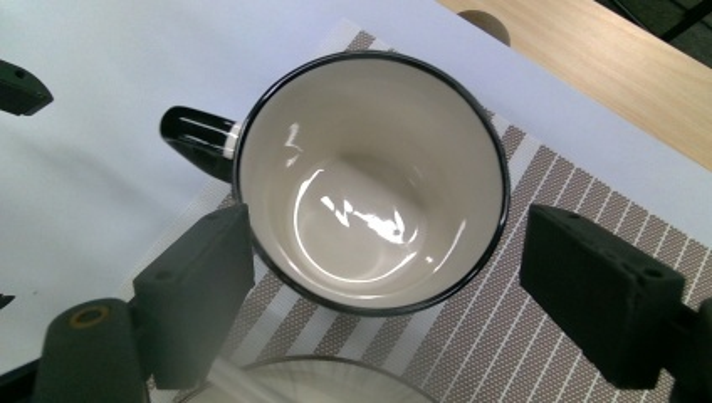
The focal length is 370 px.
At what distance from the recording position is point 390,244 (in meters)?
0.197

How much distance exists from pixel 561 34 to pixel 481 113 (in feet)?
0.690

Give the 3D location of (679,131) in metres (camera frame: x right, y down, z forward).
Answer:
(0.230, -0.049, 0.257)

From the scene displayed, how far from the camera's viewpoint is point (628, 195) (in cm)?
22.2

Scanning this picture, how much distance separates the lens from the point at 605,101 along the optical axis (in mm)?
260

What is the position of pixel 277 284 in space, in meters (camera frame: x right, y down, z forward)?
(-0.043, 0.046, 0.200)

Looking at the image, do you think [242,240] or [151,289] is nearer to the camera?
[151,289]

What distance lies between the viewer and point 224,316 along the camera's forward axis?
0.081 m

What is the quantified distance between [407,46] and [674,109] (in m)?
0.201

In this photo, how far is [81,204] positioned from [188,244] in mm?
179

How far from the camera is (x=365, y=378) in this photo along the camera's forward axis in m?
0.169

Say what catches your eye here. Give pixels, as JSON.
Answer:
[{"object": "mug", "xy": [375, 180]}]

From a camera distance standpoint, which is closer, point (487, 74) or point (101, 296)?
point (101, 296)

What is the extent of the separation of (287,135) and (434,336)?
13.3cm

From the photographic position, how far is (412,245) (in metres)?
0.196

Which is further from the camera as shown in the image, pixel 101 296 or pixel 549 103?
pixel 549 103

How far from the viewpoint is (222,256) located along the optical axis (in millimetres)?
78

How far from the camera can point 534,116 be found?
9.10 inches
